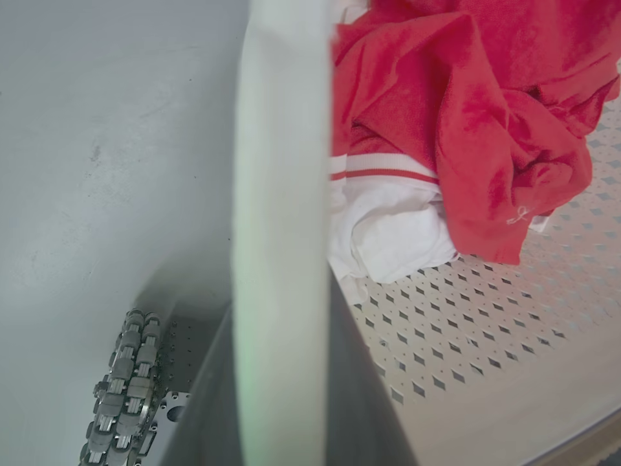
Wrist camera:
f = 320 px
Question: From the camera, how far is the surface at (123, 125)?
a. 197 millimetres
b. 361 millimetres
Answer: b. 361 millimetres

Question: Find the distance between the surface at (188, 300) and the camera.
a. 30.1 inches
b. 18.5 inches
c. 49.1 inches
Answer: b. 18.5 inches

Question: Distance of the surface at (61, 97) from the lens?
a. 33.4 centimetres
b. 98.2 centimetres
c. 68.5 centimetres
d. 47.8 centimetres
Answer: a. 33.4 centimetres

